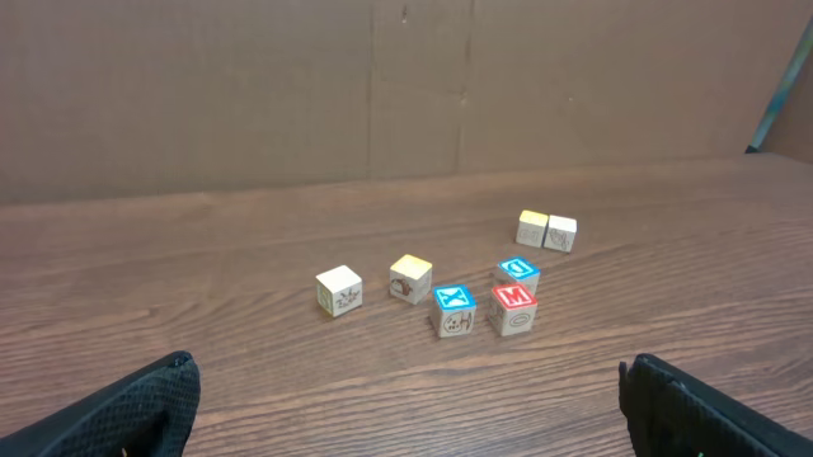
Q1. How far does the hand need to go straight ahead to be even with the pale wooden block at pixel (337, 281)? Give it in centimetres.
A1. roughly 23.4 centimeters

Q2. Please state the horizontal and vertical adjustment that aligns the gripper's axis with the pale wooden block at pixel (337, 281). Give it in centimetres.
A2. left: 6.2 centimeters / down: 12.7 centimeters

